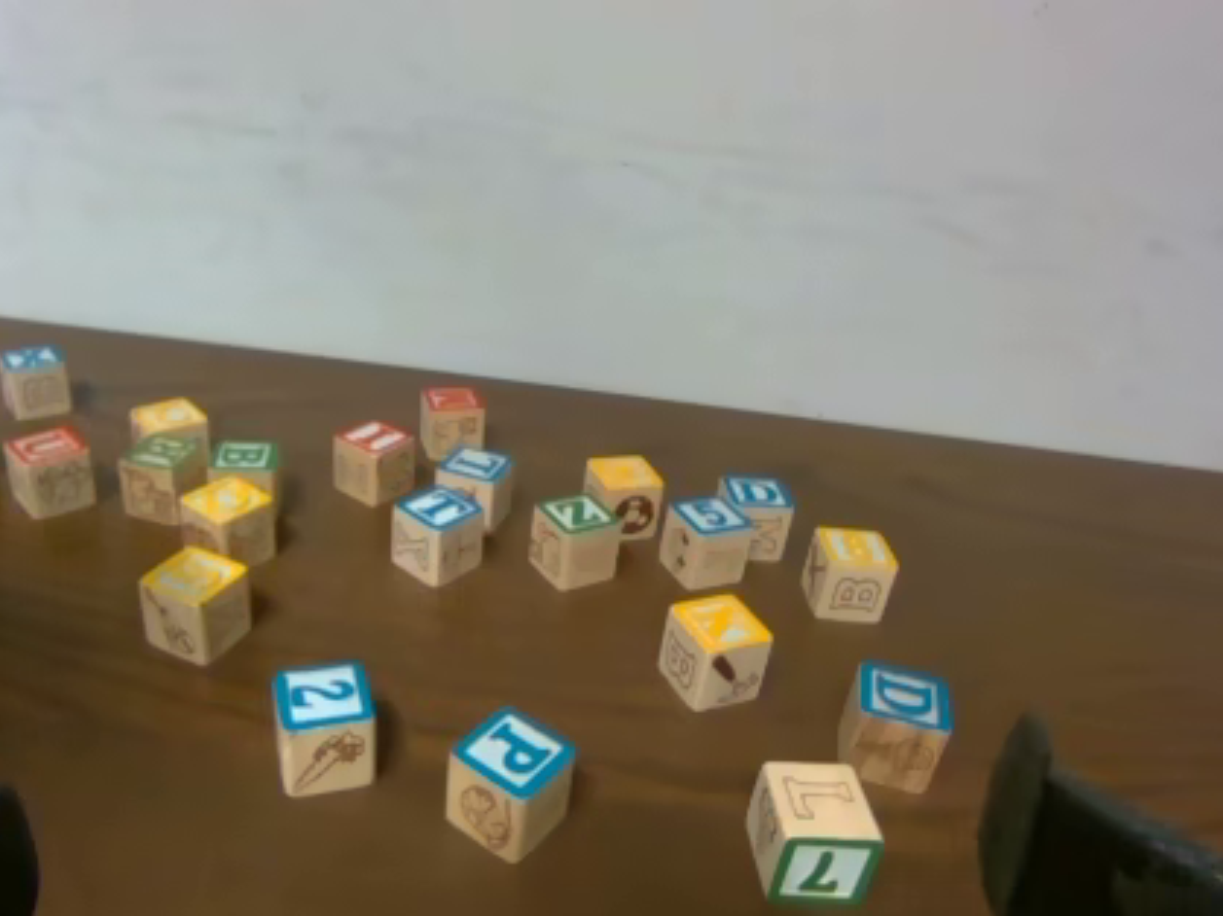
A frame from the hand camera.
[request] Is the blue-faced cube @ column 897, row 716 narrower than a width of 0.07 m?
[A] Yes
[B] No
[reply] A
[request] Measured against the blue-faced cube @ column 897, row 716, does the block @ column 515, row 759 sit left or right in the frame?
[A] right
[B] left
[reply] B
[request] With the gripper fingers opening to 0.023 m, is the block @ column 515, row 759 too wide to fit between them?
[A] Yes
[B] No
[reply] A
